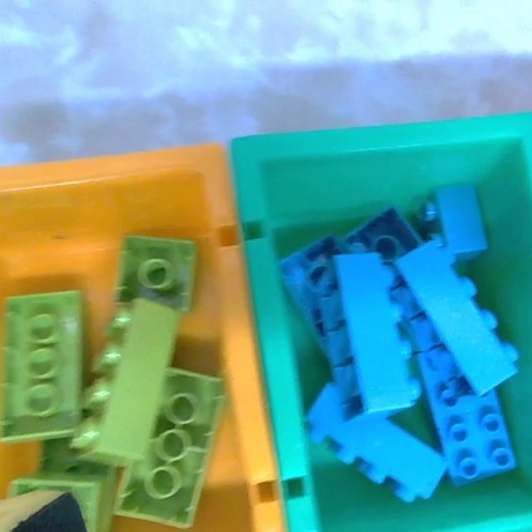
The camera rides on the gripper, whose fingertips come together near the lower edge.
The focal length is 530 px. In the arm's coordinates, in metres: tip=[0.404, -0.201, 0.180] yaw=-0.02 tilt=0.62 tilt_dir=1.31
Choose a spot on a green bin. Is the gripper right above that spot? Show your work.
Green bin: pixel (389, 142)
Spot straight below the gripper: (299, 466)
Gap right in the picture ≈ 0.032 m
Gap up in the picture ≈ 0.118 m
Picture right, in the arm's axes = (cos(yaw), sin(yaw)) = (cos(-0.02), sin(-0.02)) = (1.000, -0.020)
Picture up, in the arm's axes = (-sin(yaw), cos(yaw)) = (0.020, 1.000)
Move = gap right × picture right + gap up × picture up = 0.032 × (1.000, -0.020) + 0.118 × (0.020, 1.000) = (0.034, 0.117) m
Target = tip + move = (0.404, -0.201) + (0.034, 0.117) = (0.438, -0.084) m
Length of the move = √(0.034² + 0.117²) = 0.122 m
Lined up (within 0.02 m)? 0.122 ≥ 0.02, so no
